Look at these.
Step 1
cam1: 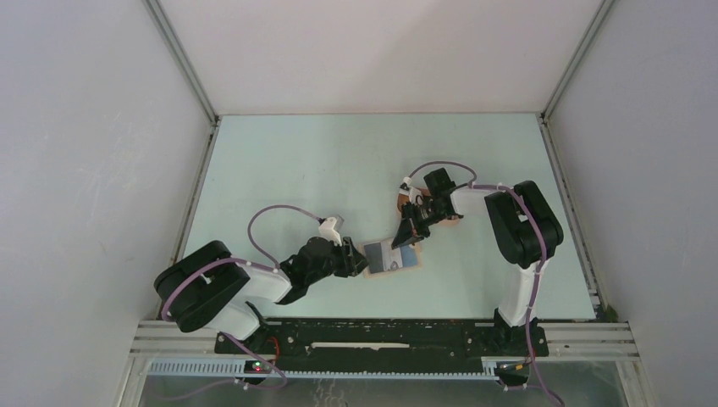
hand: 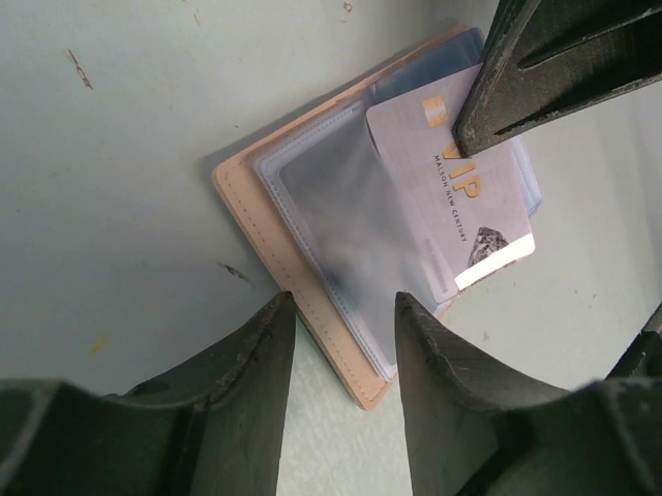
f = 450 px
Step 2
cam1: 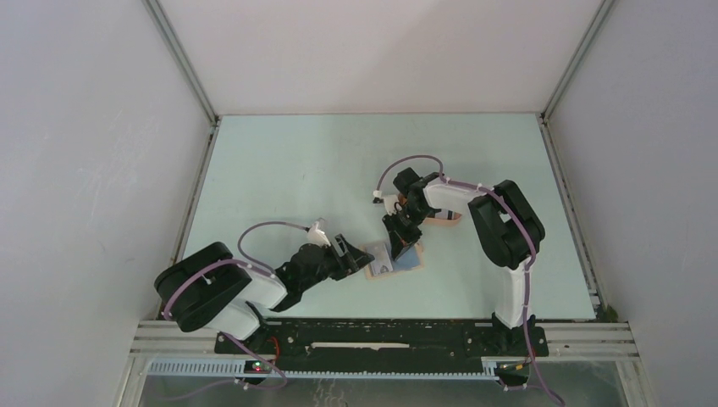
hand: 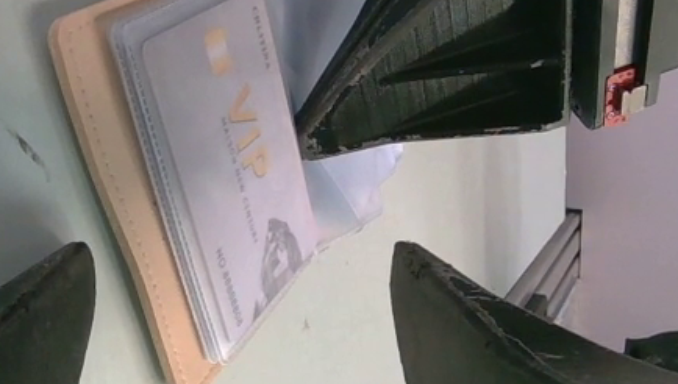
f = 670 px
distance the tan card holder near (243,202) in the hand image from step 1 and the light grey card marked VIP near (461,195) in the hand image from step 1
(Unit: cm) My estimate is 9.0 centimeters.
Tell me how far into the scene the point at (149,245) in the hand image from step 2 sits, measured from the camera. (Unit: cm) 16.1 centimeters, roughly.
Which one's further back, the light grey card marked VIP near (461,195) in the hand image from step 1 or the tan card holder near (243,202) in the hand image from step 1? It would be the light grey card marked VIP.
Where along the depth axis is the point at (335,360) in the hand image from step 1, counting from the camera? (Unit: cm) Close to 15.9 centimeters.
